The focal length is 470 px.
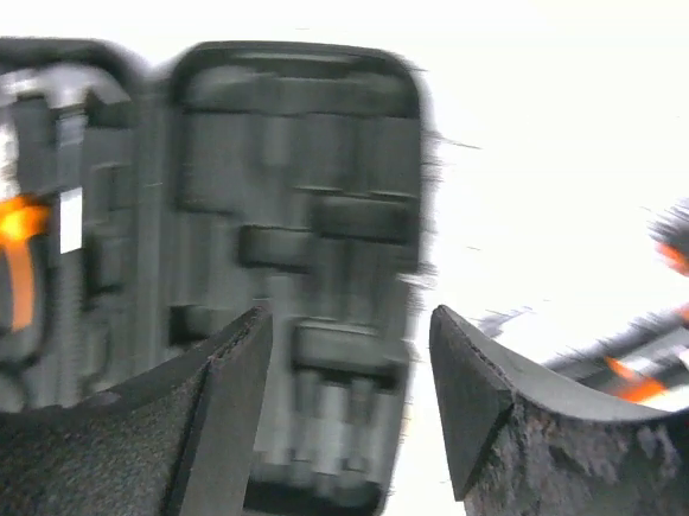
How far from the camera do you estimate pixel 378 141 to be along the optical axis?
23.0 cm

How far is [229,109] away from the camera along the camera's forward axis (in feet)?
0.836

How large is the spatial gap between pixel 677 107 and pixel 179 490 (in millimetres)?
272

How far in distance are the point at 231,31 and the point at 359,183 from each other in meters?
0.122

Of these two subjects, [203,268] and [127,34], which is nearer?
[203,268]

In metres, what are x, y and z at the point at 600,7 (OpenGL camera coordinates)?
(0.130, 0.127, -0.231)

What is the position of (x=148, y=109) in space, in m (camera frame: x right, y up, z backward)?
(-0.103, 0.078, -0.244)

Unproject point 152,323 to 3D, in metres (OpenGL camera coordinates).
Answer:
(-0.104, -0.035, -0.252)

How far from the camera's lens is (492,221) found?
0.249 meters

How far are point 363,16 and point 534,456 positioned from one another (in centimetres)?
24.7

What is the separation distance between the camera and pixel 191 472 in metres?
0.078

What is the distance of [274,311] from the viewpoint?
249 millimetres

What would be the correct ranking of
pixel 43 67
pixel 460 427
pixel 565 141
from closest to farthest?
pixel 460 427, pixel 565 141, pixel 43 67

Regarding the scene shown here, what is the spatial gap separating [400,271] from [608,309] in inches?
4.52

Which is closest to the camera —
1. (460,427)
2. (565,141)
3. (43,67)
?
(460,427)

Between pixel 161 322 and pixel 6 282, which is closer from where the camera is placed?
pixel 161 322

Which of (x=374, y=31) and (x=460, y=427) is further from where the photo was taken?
(x=374, y=31)

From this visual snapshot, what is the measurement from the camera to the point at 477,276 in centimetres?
25.2

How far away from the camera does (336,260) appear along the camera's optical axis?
0.242 metres

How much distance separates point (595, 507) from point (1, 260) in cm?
33.0

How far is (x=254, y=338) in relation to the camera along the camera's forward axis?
0.125 metres

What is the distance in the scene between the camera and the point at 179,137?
0.826ft

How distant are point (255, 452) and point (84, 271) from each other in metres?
0.145
